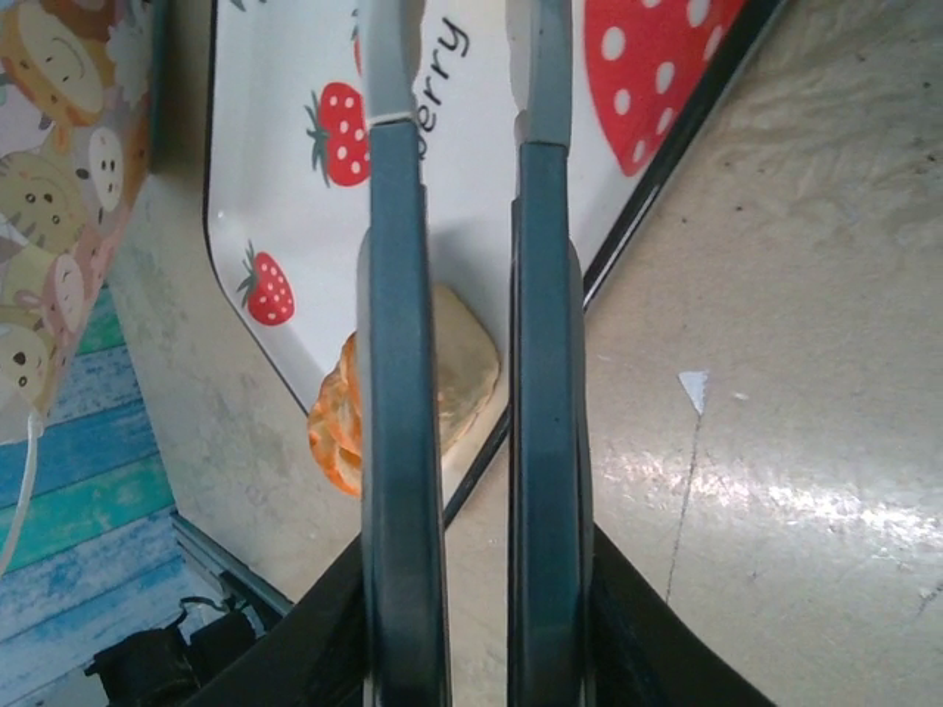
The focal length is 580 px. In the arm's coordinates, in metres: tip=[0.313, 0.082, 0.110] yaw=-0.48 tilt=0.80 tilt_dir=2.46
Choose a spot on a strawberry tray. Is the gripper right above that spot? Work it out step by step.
Strawberry tray: pixel (656, 62)
Spot straight below the gripper: (743, 375)
Offset right in the picture ≈ -0.031 m
Offset up in the picture ≈ 0.084 m
Picture right, in the arm's axes = (cos(yaw), sin(yaw)) = (cos(-0.48), sin(-0.48)) = (0.887, -0.462)
Picture up, in the arm's axes = (-sin(yaw), cos(yaw)) = (0.462, 0.887)
Move = offset right × picture right + offset up × picture up = -0.031 × (0.887, -0.462) + 0.084 × (0.462, 0.887) = (0.011, 0.089) m
New position = tip + move = (0.313, 0.082) + (0.011, 0.089) = (0.324, 0.171) m
Length of the move = √(0.011² + 0.089²) = 0.090 m
Lined up (within 0.02 m)? 0.090 ≥ 0.02, so no
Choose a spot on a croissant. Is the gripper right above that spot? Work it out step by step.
Croissant: pixel (466, 354)
Spot straight below the gripper: (743, 375)
Offset right in the picture ≈ -0.088 m
Offset up in the picture ≈ -0.009 m, after correcting for the viewing angle (in raw pixels, the point is above the landing spot)
Picture right, in the arm's axes = (cos(yaw), sin(yaw)) = (cos(-0.48), sin(-0.48)) = (0.887, -0.462)
Picture up, in the arm's axes = (-sin(yaw), cos(yaw)) = (0.462, 0.887)
Move = offset right × picture right + offset up × picture up = -0.088 × (0.887, -0.462) + (-0.009) × (0.462, 0.887) = (-0.082, 0.033) m
New position = tip + move = (0.313, 0.082) + (-0.082, 0.033) = (0.231, 0.115) m
Length of the move = √((-0.082)² + 0.033²) = 0.088 m
Lined up (within 0.02 m)? 0.088 ≥ 0.02, so no
